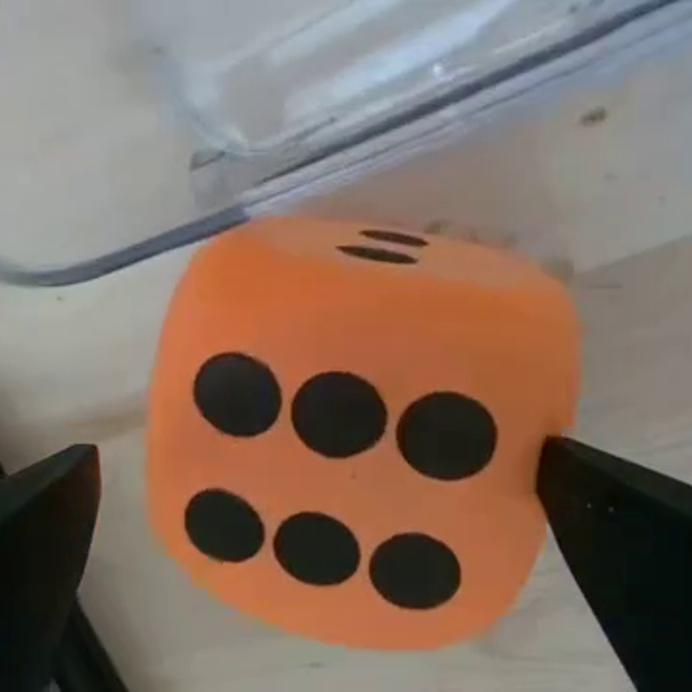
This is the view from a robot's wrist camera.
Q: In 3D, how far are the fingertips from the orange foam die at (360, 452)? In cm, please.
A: Roughly 0.8 cm.
